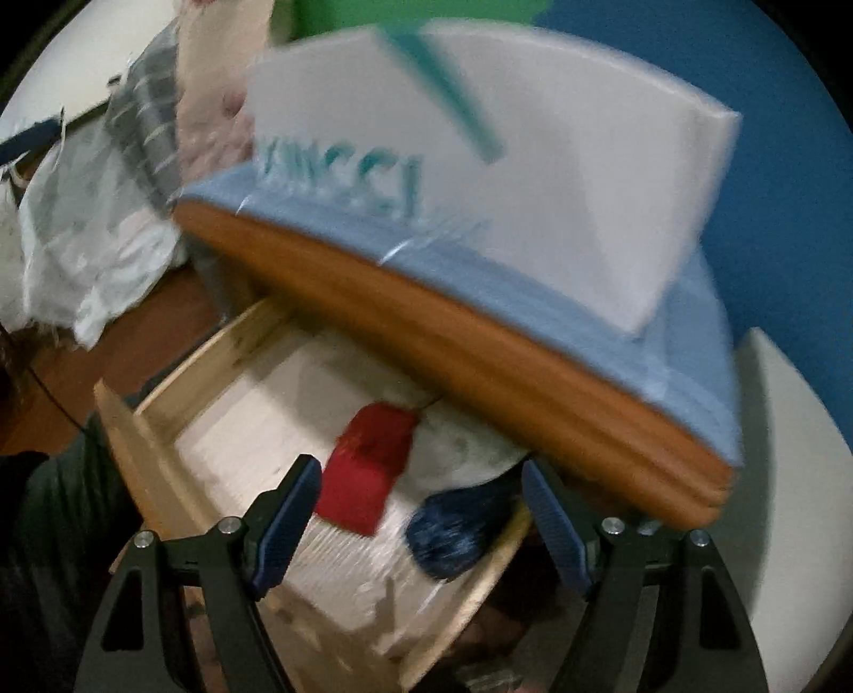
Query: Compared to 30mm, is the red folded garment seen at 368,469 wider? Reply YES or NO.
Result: YES.
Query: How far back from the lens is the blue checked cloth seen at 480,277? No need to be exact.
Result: 129mm.
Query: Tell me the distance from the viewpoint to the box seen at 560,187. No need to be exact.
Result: 107mm.
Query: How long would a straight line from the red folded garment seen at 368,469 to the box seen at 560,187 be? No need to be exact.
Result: 246mm.
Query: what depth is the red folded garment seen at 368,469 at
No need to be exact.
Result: 266mm.
